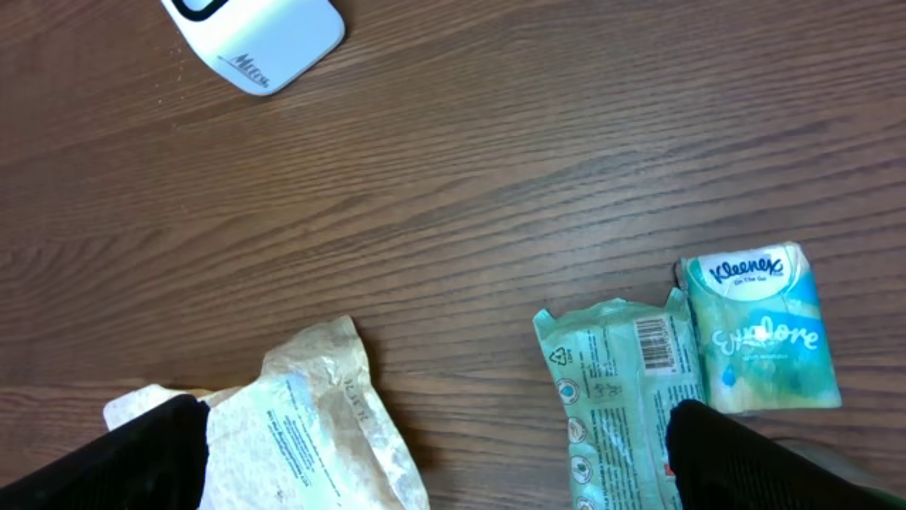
required lateral move for the green packet located at (617, 346): Right
the green packet located at (617, 346) depth value: 23.2 cm
